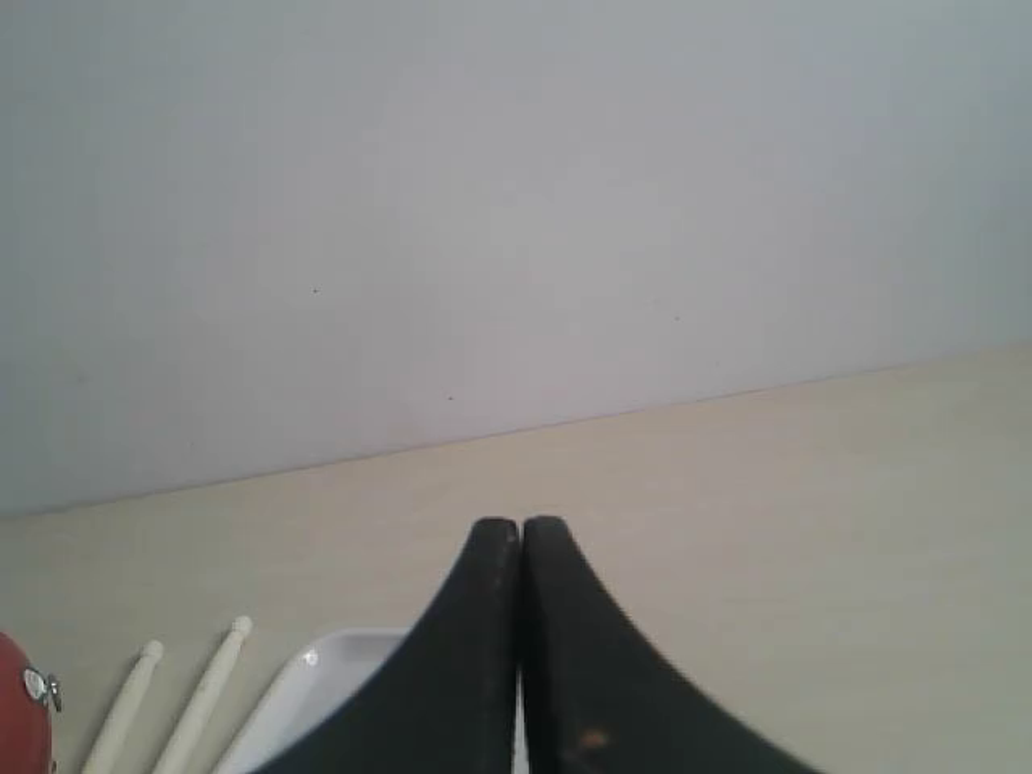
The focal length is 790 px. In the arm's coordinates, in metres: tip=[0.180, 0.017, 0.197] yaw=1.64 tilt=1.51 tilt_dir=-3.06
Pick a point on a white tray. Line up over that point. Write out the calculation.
White tray: at (331, 668)
Going straight down, the gripper lands: below the picture
Gap right in the picture ≈ -0.153 m
Gap up in the picture ≈ 0.251 m
Picture right, in the arm's axes = (cos(yaw), sin(yaw)) = (cos(1.64), sin(1.64)) = (-0.069, 0.998)
Picture up, in the arm's axes = (-sin(yaw), cos(yaw)) = (-0.998, -0.069)
Move = gap right × picture right + gap up × picture up = -0.153 × (-0.069, 0.998) + 0.251 × (-0.998, -0.069) = (-0.240, -0.170) m
New position = tip + move = (0.180, 0.017) + (-0.240, -0.170) = (-0.060, -0.153) m
Distance to move = √((-0.240)² + (-0.170)²) = 0.294 m
Already lined up (within 0.02 m)? 0.294 ≥ 0.02, so no
